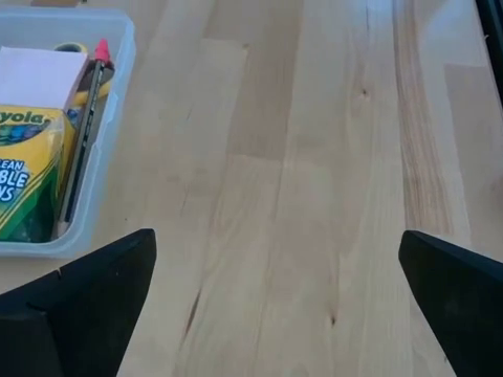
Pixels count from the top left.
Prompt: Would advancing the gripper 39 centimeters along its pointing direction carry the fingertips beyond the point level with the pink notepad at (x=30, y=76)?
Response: yes

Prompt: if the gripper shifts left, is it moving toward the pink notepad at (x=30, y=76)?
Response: yes

